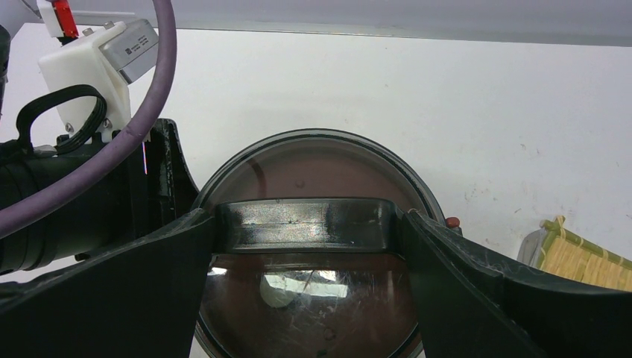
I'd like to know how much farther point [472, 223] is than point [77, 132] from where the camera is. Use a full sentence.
The camera's distance to point [472, 223] is greater than its distance to point [77, 132] by 16.4 cm.
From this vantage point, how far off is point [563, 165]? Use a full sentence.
Point [563, 165] lies at roughly 35.0 cm from the camera.
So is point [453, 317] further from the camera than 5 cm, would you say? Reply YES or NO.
YES
